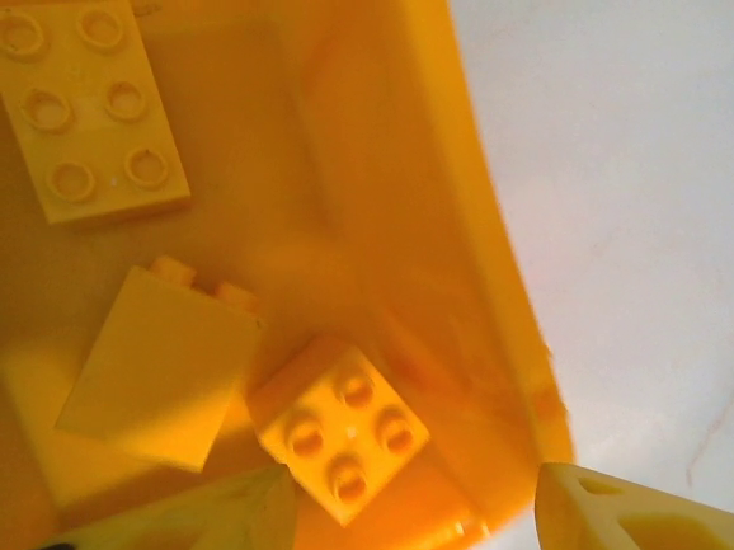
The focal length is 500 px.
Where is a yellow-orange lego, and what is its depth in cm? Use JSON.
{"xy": [165, 368], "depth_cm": 11.2}
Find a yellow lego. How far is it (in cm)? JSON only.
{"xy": [78, 83], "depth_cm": 11.4}
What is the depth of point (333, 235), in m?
0.156
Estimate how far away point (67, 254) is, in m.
0.128
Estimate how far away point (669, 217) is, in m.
0.213
